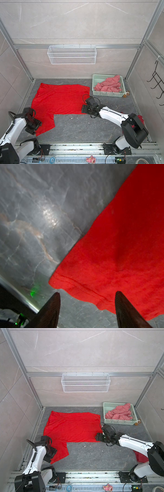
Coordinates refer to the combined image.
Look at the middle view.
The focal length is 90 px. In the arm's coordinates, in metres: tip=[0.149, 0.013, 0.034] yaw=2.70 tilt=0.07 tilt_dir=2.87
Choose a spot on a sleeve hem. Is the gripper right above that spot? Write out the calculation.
Sleeve hem: pixel (84, 292)
Spot straight below the gripper: (85, 276)
Error right in the image ≈ -0.001 m
Error up in the image ≈ -0.028 m
Image right, in the arm's axes = (cos(yaw), sin(yaw)) = (cos(2.70), sin(2.70)) = (-0.904, 0.427)
Image up, in the arm's axes = (-sin(yaw), cos(yaw)) = (-0.427, -0.904)
Move = error right * image right + error up * image up = -0.001 * (-0.904, 0.427) + (-0.028) * (-0.427, -0.904) = (0.013, 0.025) m
Target = tip + move = (0.149, 0.013) + (0.013, 0.025) = (0.162, 0.038) m
Length of the move = sqrt(0.013^2 + 0.025^2) = 0.028 m
Lined up (within 0.02 m)? 0.028 >= 0.02, so no
